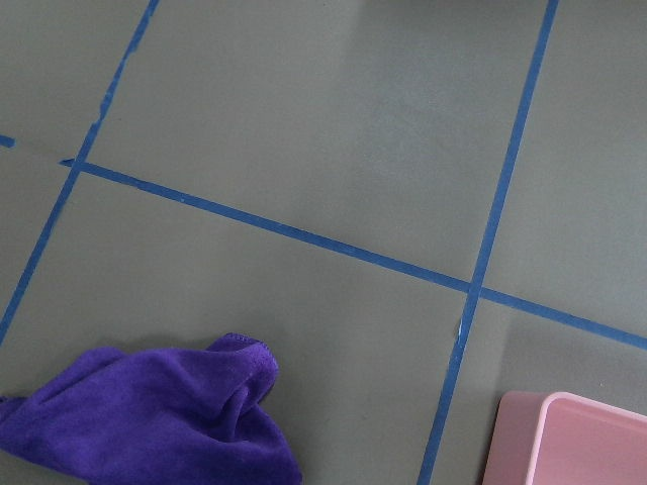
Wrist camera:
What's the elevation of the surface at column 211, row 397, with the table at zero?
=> 25 mm
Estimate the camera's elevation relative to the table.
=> 430 mm
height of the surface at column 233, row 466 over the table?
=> 25 mm
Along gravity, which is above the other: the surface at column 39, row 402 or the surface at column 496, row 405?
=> the surface at column 39, row 402
